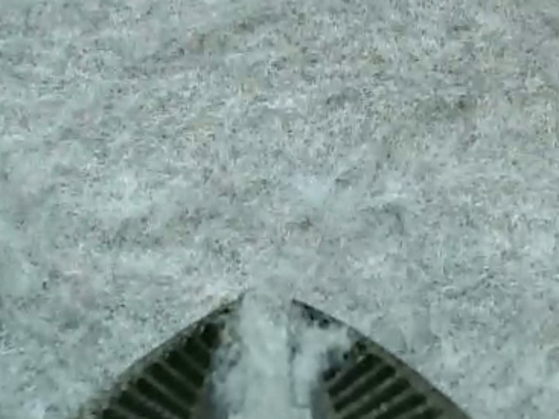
the spot at pixel (489, 40) to the spot at pixel (390, 296) depth separation: 3.1 cm
the spot at pixel (127, 150) z-depth: 18.5 cm
depth reading for the spot at pixel (8, 233): 17.4 cm
sensor-to-spot at pixel (393, 76) distance: 19.8 cm
3D distance between the spot at pixel (127, 150) and the spot at pixel (8, 233): 3.7 cm
camera range to the spot at pixel (174, 195): 18.0 cm
the spot at pixel (450, 157) camera range: 19.0 cm
